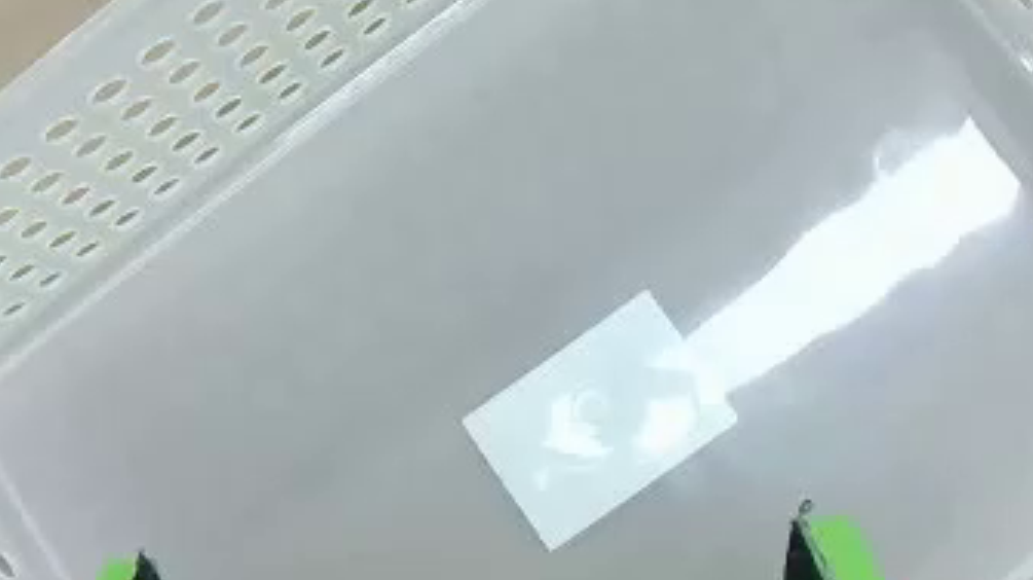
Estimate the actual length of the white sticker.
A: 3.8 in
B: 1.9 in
B
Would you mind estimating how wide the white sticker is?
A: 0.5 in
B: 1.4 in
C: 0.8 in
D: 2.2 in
B
